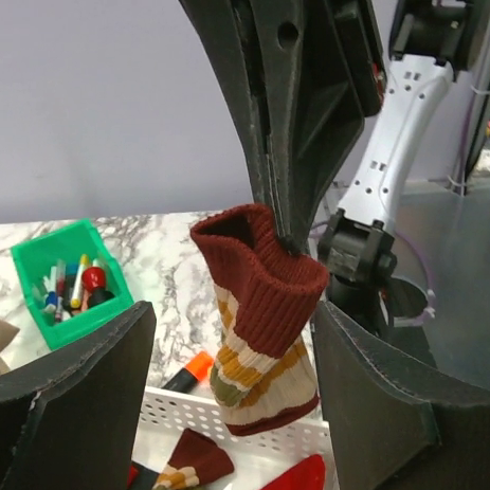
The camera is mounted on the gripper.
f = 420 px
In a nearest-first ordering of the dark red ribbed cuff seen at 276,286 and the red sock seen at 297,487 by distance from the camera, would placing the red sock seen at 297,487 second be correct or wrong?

correct

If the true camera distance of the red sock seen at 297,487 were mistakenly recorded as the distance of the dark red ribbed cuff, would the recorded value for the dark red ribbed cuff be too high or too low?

too high

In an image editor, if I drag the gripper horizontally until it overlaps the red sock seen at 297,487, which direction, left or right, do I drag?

right

